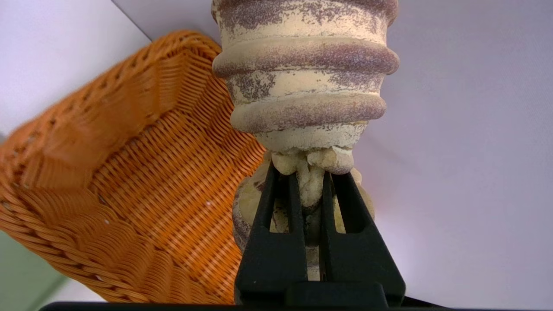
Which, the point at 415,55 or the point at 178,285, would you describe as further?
the point at 178,285

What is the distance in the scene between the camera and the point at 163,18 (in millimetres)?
271

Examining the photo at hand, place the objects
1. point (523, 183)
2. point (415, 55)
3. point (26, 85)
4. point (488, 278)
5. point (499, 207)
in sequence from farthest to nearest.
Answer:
point (488, 278)
point (26, 85)
point (499, 207)
point (523, 183)
point (415, 55)

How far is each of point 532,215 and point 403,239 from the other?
5.47 inches

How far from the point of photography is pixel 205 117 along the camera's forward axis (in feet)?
0.98

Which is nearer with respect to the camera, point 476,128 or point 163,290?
point 476,128

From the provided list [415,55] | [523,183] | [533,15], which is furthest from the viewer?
[523,183]

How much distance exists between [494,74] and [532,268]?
0.656 ft

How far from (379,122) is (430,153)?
0.04m

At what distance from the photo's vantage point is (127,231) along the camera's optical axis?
247 mm

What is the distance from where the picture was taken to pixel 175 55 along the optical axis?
226 mm

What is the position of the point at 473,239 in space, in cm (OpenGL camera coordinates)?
(17.8, -7.5, -25.4)

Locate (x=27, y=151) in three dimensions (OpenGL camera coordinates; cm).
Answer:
(-15.1, 0.4, -16.7)

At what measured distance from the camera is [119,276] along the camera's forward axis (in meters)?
0.19

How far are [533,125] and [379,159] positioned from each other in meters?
0.11

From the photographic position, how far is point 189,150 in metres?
0.30

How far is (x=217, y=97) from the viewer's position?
27.8 cm

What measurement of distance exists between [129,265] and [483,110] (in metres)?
0.26

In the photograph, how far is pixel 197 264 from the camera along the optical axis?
0.28 metres

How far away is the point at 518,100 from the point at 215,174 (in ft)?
0.86

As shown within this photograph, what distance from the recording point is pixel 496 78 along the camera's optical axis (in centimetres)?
14.7

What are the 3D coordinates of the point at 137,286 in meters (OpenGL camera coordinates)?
(-0.102, -0.093, -0.201)

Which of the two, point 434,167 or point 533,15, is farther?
point 434,167
